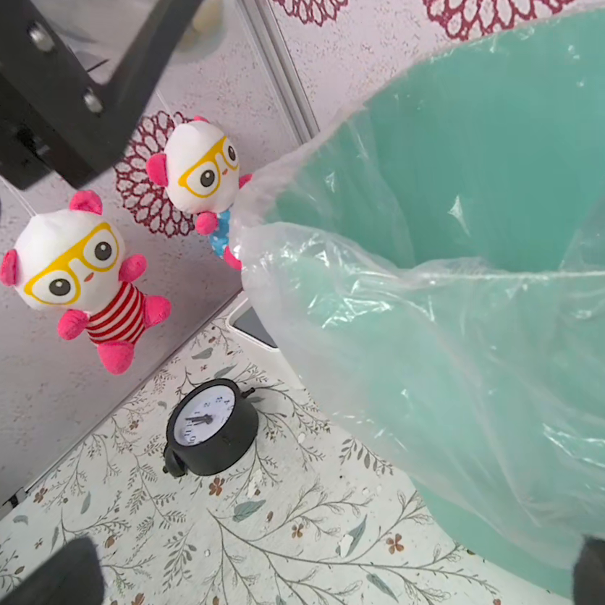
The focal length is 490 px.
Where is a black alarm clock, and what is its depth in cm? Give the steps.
Pixel: (211, 427)
Edge pixels: (211, 380), (211, 475)
Size in the image = 475 − 380 = 95 px
Actual size ≈ 9.3 cm
Distance from the camera = focal length × actual size ÷ size in the image = 490 × 9.3 ÷ 95 = 48.0 cm
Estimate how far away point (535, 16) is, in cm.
50.8
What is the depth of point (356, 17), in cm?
65.4
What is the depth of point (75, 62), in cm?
14.0
